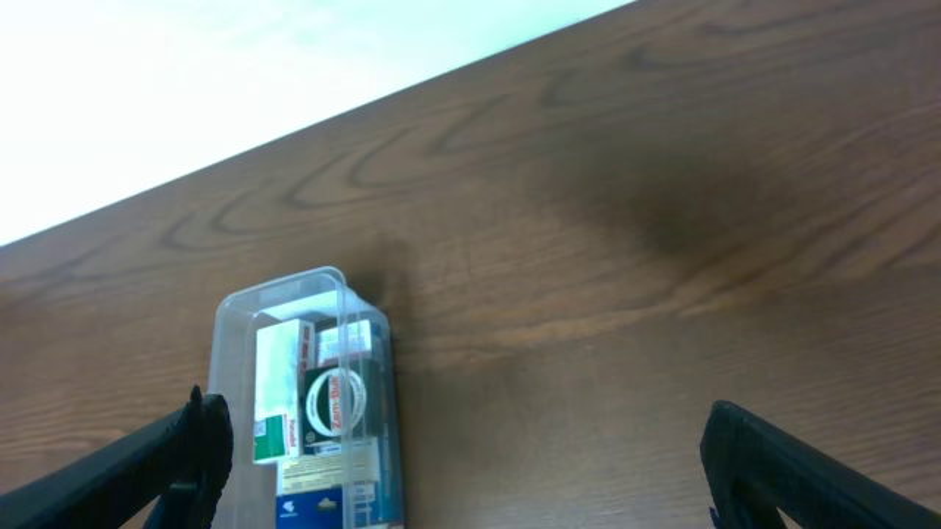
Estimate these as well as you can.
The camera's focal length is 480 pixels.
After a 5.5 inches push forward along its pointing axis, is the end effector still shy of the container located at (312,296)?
yes

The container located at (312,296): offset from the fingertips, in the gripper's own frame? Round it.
left by 6 inches, down by 5 inches and forward by 12 inches

